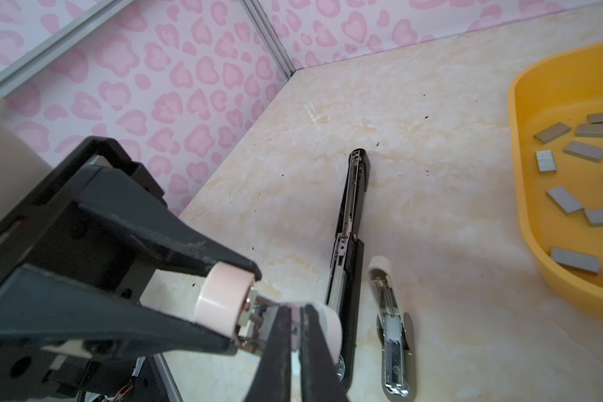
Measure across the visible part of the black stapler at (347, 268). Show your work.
Actual size ~ 3.8 cm
Edges: (331, 267), (362, 270)
Apparent size = sqrt((362 - 331)**2 + (270 - 267)**2) = 31 px
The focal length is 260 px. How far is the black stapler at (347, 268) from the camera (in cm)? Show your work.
Depth = focal length * actual size / apparent size = 260 * 3.8 / 31 = 31.9 cm
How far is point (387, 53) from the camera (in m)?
0.594
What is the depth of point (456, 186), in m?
0.310
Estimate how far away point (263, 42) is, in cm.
83.6
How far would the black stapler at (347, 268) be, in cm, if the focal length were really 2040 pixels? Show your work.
Depth = focal length * actual size / apparent size = 2040 * 3.8 / 31 = 250.1 cm
